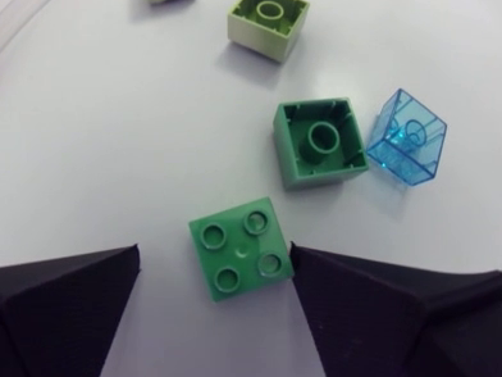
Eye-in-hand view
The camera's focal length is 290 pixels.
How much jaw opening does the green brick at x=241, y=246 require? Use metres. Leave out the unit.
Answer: 0.031
